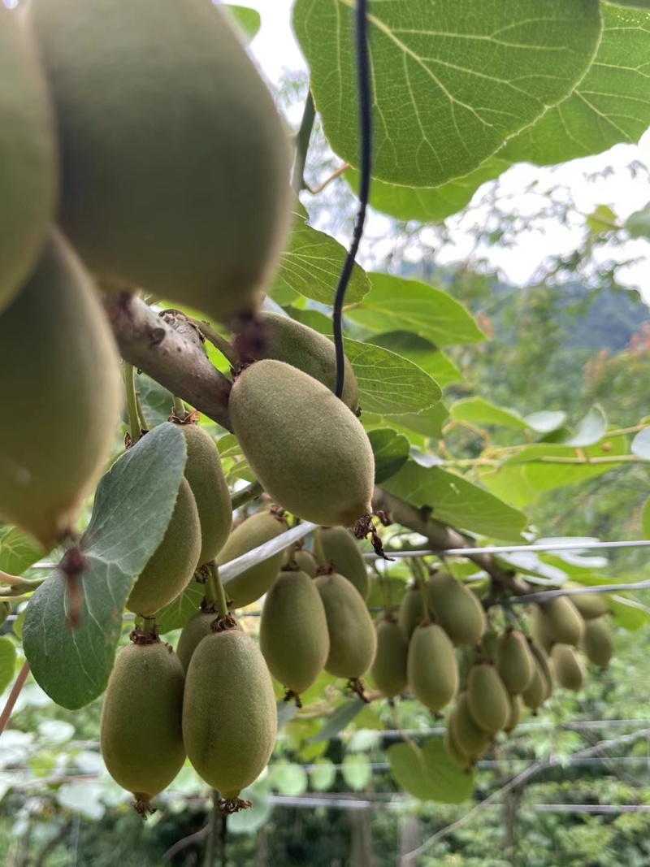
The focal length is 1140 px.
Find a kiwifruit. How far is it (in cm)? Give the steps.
Pixel: (228, 713)
Edge pixels: (228, 630), (230, 799)
Size in pixels = √((230 - 228)² + (799 - 630)²) = 169 px
Actual size ≈ 6.3 cm
Depth = focal length · actual size / size in pixels = 1140 · 6.3 / 169 = 42.5 cm
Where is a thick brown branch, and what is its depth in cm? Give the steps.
Pixel: (444, 538)
Edge pixels: (374, 494), (530, 591)
Size in pixels = √((530 - 374)² + (591 - 494)²) = 184 px
Actual size ≈ 11.5 cm
Depth = focal length · actual size / size in pixels = 1140 · 11.5 / 184 = 71.2 cm
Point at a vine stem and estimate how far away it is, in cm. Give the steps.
Pixel: (132, 403)
Edge pixels: (127, 361), (135, 443)
Size in pixels = √((135 - 127)² + (443 - 361)²) = 82 px
Actual size ≈ 3.2 cm
Depth = focal length · actual size / size in pixels = 1140 · 3.2 / 82 = 44.5 cm
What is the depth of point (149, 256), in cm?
26.9
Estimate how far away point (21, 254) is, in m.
0.258
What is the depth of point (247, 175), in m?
0.269
